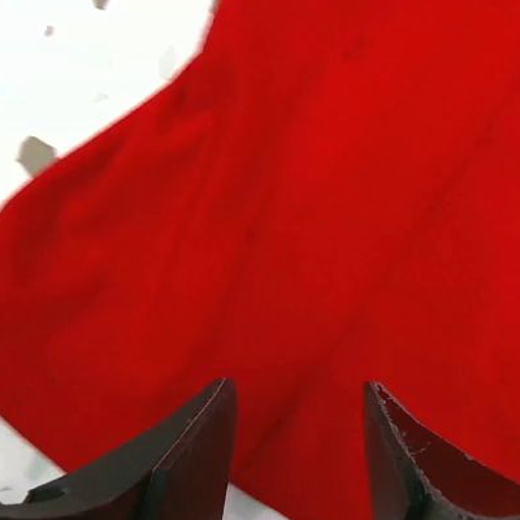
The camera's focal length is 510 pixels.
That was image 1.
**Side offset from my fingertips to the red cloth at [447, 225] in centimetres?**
right: 5.8 cm

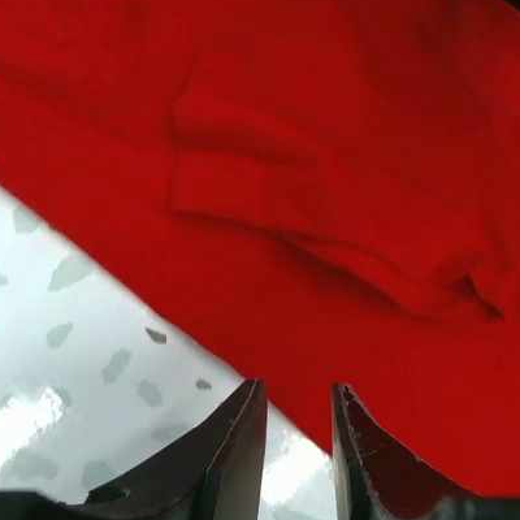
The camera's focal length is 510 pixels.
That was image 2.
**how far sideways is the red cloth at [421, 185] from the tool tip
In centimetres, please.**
right: 5.3 cm

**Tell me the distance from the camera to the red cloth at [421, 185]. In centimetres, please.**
about 23.0 cm

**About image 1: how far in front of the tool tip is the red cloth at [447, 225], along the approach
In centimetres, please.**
about 7.9 cm

